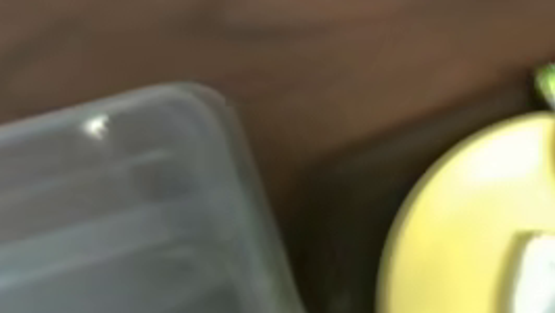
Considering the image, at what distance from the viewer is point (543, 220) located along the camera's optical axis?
30.1 cm

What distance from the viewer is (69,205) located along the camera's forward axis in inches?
12.84

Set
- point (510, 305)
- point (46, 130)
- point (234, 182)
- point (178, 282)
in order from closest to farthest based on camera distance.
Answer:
point (510, 305) < point (178, 282) < point (234, 182) < point (46, 130)

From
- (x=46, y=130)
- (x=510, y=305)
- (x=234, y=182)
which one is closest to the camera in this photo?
(x=510, y=305)

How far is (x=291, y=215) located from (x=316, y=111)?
58 millimetres

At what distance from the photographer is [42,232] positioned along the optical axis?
1.051ft

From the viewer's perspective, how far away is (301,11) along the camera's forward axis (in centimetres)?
37.0

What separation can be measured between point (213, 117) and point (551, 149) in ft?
0.535

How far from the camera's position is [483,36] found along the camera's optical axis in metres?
0.355

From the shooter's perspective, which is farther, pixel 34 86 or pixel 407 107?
pixel 34 86

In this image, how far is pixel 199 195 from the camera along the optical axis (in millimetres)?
321

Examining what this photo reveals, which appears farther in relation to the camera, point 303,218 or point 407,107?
point 407,107

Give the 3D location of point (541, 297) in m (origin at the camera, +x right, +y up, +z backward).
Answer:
(0.109, -0.058, -0.266)

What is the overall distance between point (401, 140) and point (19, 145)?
18.3 centimetres

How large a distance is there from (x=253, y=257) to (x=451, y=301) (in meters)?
0.089

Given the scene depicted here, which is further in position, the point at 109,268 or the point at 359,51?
the point at 359,51

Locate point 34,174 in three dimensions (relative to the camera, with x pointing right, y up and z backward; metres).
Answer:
(-0.113, -0.009, -0.336)

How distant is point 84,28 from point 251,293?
0.173m

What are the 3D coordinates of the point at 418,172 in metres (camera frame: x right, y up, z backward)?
(0.067, -0.008, -0.318)

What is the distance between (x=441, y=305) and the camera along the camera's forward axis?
0.932 ft

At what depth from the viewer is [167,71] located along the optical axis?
0.358 meters

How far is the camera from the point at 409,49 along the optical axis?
0.354 m

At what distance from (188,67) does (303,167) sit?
0.082 metres
